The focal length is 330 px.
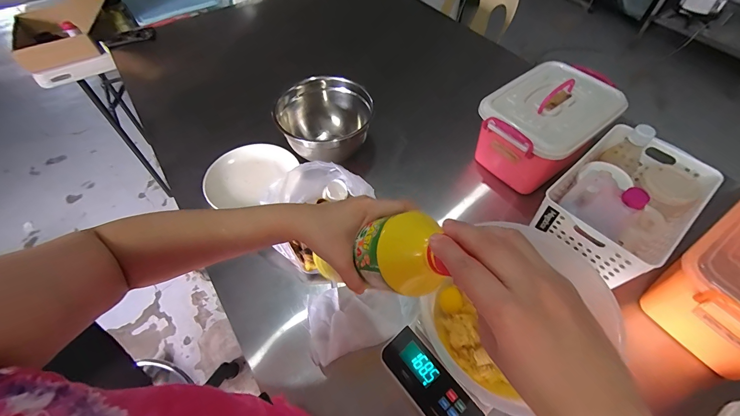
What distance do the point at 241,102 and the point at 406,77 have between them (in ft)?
2.92

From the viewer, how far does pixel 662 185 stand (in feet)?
1.85

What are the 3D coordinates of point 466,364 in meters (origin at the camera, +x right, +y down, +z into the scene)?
(0.129, 0.210, 0.441)

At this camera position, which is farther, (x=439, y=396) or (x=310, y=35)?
(x=310, y=35)

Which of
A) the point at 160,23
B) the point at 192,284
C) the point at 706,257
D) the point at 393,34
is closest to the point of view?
the point at 706,257

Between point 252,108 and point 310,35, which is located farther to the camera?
point 252,108

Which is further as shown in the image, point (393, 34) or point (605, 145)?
point (393, 34)

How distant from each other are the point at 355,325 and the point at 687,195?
58.2 centimetres

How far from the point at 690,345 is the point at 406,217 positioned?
543 mm

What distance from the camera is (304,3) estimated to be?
133.6 cm

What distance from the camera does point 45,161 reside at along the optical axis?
172.1 cm

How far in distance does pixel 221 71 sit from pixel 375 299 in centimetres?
139.8

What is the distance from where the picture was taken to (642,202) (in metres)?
0.47

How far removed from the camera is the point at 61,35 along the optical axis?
1055mm

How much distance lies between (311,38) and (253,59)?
10.87 inches

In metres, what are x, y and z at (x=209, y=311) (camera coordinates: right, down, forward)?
(-0.645, 0.414, 1.319)

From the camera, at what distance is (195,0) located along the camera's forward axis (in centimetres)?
122.8

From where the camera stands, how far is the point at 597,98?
640 mm

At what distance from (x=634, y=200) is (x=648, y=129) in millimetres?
171

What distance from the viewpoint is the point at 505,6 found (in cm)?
134.6

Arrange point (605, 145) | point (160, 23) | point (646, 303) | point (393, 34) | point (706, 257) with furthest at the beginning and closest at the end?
point (393, 34), point (160, 23), point (605, 145), point (646, 303), point (706, 257)

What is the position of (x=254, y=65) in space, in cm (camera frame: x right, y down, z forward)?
(-52.3, -64.5, 148.8)

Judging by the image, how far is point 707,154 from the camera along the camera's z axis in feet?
6.71
